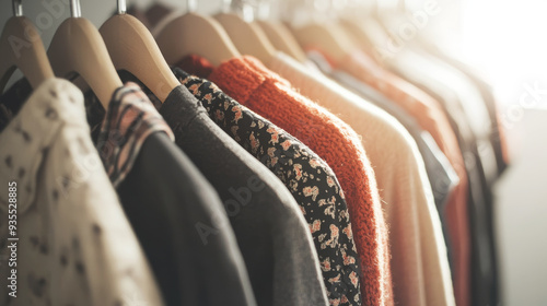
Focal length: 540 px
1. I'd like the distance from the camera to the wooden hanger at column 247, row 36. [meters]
1.020 meters.
